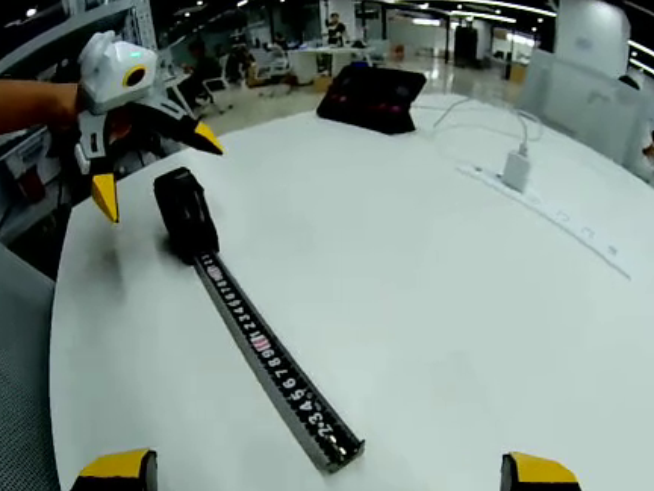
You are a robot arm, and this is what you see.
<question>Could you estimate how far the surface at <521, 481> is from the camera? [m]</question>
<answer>0.065 m</answer>
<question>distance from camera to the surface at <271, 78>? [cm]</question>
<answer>430.7 cm</answer>
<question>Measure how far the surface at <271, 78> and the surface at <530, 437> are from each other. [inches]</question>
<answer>197.8 in</answer>
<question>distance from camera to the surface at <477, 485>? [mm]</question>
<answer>132 mm</answer>
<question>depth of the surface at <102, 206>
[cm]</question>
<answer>23.9 cm</answer>
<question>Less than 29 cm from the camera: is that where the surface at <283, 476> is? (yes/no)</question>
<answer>yes</answer>
